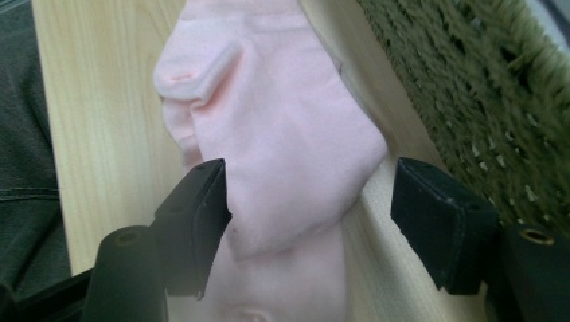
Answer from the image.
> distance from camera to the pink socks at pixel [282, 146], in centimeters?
15.3
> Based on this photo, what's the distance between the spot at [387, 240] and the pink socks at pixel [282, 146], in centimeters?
6.9
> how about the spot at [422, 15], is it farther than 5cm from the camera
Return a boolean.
True
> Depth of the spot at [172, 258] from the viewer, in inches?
2.7
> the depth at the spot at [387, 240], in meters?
0.137
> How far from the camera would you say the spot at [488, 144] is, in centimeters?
10.6
